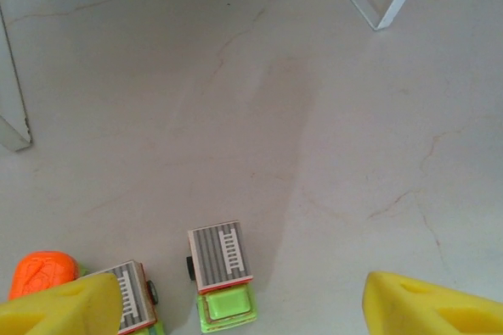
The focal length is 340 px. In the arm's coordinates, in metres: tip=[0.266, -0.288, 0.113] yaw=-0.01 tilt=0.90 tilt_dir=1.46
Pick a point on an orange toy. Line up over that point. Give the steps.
Orange toy: pixel (42, 270)
Going straight down, the gripper lands at: (224, 303)
Offset right in the image: about -0.082 m
Offset up in the image: about 0.013 m
Image right, in the arm's axes = (cos(yaw), sin(yaw)) = (cos(-0.01), sin(-0.01)) = (1.000, -0.010)
Image up, in the arm's axes = (-sin(yaw), cos(yaw)) = (0.010, 1.000)
Move = offset right * image right + offset up * image up = -0.082 * (1.000, -0.010) + 0.013 * (0.010, 1.000) = (-0.082, 0.014) m
Goal = tip + move = (0.266, -0.288) + (-0.082, 0.014) = (0.184, -0.274) m
Distance to move = sqrt((-0.082)^2 + 0.014^2) = 0.083 m
Lined up already (within 0.02 m)? 0.083 >= 0.02, so no
